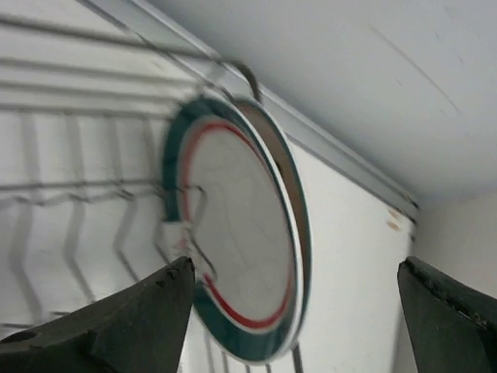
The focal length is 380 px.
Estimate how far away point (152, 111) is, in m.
0.366
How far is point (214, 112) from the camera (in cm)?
25.4
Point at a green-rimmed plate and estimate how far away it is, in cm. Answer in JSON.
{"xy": [267, 254], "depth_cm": 23.5}
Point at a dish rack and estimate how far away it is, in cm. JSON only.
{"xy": [75, 128], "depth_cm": 32.0}
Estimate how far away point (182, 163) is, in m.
0.311
